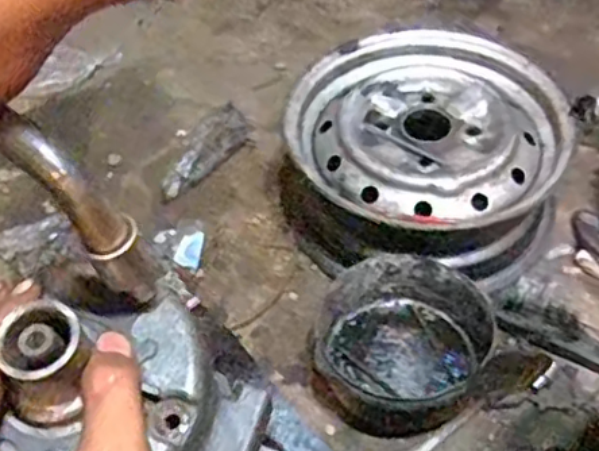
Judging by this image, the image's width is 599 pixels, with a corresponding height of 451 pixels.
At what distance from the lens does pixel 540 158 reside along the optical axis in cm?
93.0

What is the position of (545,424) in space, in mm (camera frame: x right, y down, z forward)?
(266, 215, 847)

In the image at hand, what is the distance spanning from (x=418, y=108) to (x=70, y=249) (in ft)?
1.56

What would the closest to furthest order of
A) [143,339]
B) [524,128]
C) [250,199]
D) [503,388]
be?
[143,339]
[503,388]
[524,128]
[250,199]

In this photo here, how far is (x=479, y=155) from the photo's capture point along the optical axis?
0.92 m

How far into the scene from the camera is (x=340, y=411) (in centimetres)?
86.2

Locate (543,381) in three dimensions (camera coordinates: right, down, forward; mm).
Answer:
(273, 174, 876)

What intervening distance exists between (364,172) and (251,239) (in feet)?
0.65

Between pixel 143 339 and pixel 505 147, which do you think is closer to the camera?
pixel 143 339

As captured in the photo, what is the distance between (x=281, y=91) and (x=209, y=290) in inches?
15.94

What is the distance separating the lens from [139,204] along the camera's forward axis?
3.394 ft

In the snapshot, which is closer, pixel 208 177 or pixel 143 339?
pixel 143 339

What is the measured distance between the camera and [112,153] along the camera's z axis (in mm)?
1103

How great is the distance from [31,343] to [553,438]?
2.309 ft

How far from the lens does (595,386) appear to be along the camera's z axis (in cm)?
87.0

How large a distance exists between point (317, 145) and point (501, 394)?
0.36 meters

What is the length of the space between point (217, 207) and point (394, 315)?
28.5cm

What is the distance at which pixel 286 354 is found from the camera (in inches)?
35.63

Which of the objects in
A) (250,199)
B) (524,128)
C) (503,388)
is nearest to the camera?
(503,388)

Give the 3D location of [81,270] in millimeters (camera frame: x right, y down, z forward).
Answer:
(-274, 57, 976)

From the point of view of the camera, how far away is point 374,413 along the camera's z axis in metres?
0.85

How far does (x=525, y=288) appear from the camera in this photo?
36.95 inches

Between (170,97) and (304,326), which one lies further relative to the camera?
(170,97)
